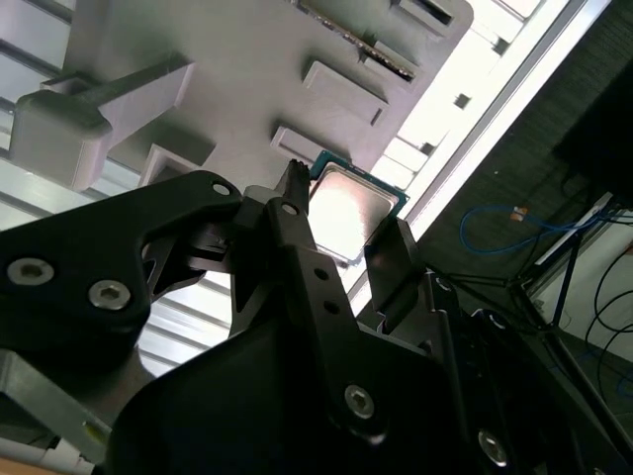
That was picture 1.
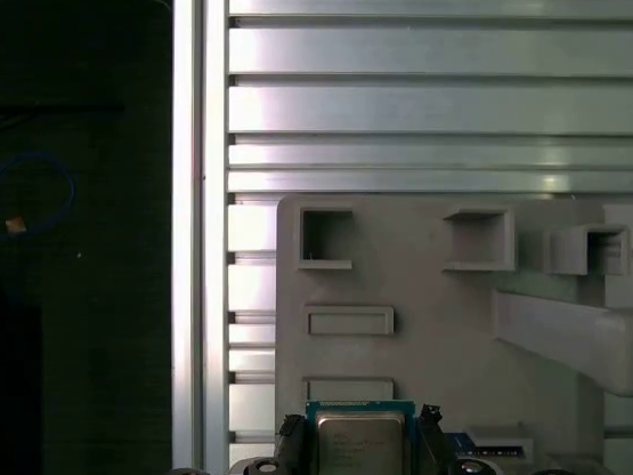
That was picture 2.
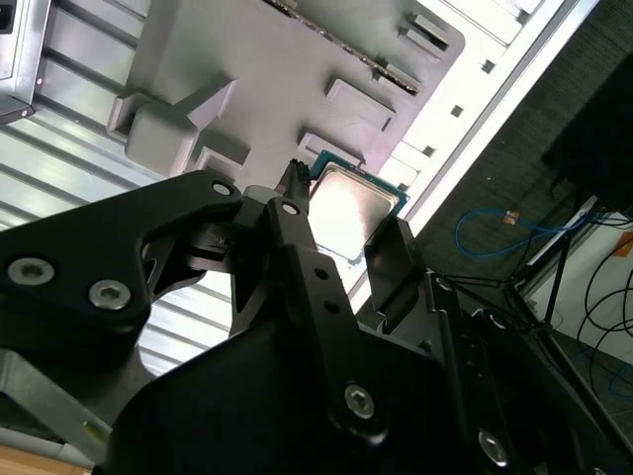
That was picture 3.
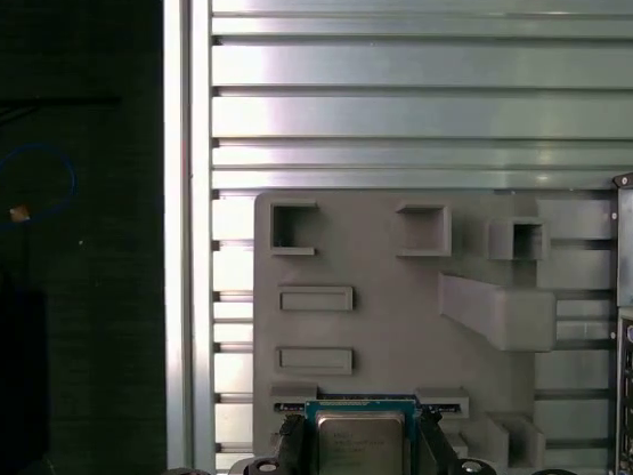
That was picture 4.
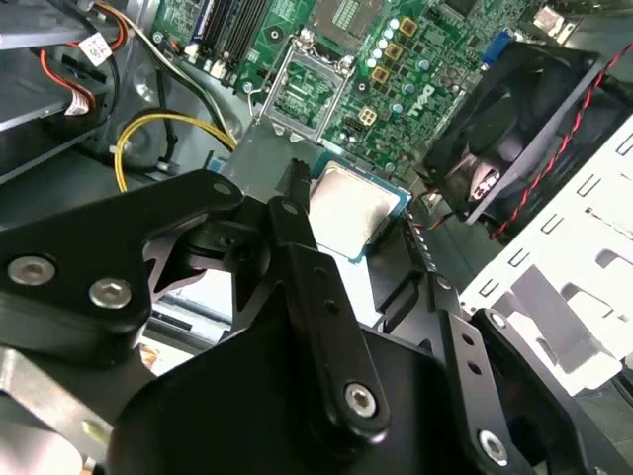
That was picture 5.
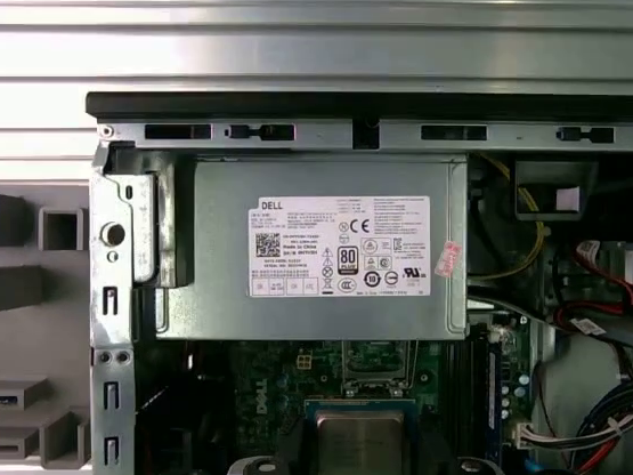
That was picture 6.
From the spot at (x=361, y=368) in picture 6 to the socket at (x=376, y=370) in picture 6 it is 1.2 cm.
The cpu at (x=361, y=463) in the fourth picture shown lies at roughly 14.5 cm from the camera.
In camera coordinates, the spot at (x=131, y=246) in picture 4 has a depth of 121.3 cm.
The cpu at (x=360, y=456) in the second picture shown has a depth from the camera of 14.6 cm.
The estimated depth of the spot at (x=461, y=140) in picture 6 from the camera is 18.4 cm.
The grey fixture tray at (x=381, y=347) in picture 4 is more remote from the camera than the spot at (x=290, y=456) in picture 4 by 22.7 cm.
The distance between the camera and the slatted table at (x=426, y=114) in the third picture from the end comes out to 35.4 cm.
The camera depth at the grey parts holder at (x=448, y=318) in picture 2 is 29.2 cm.
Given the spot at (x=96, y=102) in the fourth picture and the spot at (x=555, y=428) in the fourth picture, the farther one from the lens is the spot at (x=96, y=102) in the fourth picture.
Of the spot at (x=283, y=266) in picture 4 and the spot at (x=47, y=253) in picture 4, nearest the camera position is the spot at (x=283, y=266) in picture 4.
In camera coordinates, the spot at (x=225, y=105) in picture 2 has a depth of 31.1 cm.
